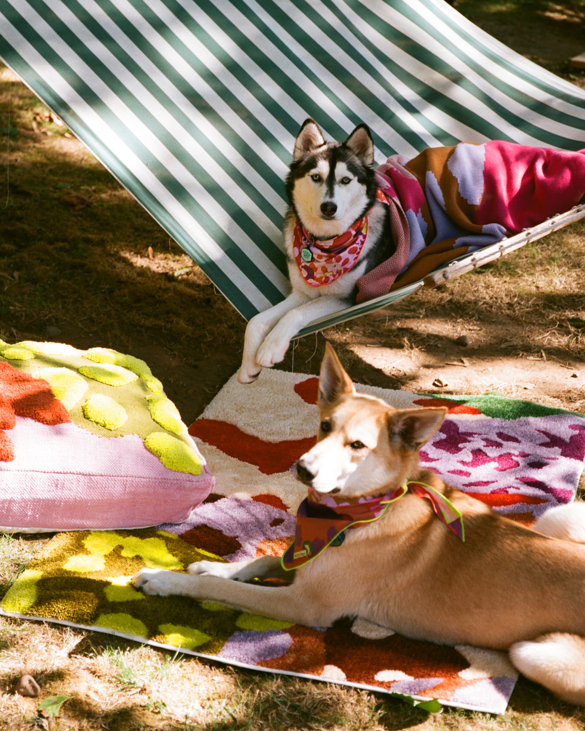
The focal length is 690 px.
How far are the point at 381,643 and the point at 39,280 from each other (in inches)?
129

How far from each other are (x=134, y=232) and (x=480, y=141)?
101 inches

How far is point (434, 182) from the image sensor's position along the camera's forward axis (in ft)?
12.5

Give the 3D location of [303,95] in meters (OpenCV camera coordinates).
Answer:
(0.07, -1.77, 4.51)

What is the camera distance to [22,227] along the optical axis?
4957 millimetres

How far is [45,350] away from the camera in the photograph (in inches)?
123

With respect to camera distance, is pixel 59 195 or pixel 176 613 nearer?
pixel 176 613

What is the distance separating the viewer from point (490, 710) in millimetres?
2154

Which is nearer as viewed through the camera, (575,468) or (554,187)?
(575,468)

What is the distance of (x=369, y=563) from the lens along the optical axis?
2.31 meters

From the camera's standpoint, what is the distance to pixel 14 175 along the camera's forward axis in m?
5.54

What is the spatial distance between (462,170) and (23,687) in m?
3.18

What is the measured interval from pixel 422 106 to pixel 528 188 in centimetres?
124

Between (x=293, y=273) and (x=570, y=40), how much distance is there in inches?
281

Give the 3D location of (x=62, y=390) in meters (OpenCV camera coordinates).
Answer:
(-0.93, 0.10, 2.79)

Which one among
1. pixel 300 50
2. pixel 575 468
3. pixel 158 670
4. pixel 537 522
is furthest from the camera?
pixel 300 50

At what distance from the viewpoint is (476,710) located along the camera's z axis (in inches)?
85.4

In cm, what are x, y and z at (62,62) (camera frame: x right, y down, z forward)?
(-128, -169, 385)

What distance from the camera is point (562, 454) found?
3.31 metres

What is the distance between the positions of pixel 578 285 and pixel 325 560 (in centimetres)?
354

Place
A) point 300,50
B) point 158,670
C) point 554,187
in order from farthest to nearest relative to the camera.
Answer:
point 300,50 → point 554,187 → point 158,670

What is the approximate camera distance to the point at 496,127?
469 cm

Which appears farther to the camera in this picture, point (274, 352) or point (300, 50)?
point (300, 50)
